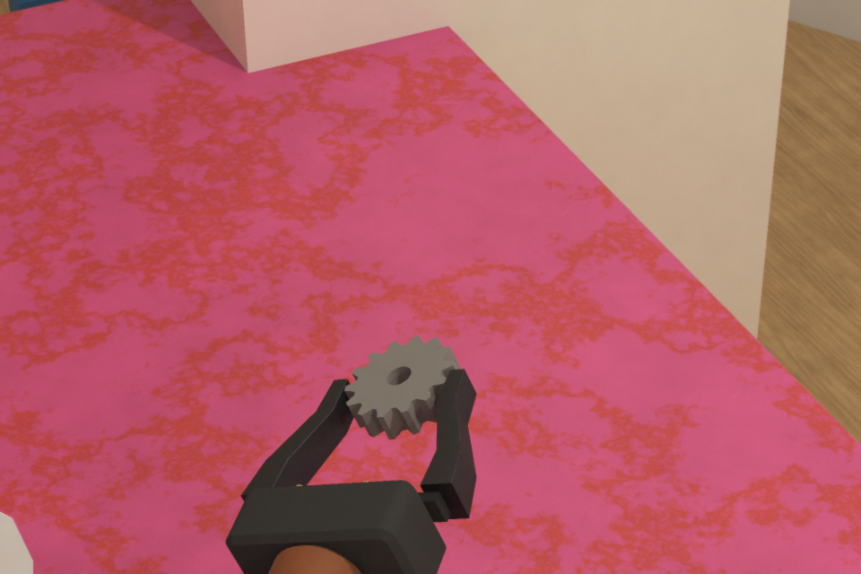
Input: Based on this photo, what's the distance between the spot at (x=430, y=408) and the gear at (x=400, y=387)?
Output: About 0.021 m.
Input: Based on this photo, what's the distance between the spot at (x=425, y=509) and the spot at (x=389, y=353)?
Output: About 0.117 m.
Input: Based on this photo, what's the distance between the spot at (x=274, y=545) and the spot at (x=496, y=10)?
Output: About 0.762 m.
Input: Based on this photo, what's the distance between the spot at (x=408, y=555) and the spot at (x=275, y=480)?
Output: About 0.093 m.
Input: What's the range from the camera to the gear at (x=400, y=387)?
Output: About 0.984 m.
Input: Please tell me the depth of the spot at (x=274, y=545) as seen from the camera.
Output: About 0.909 m.
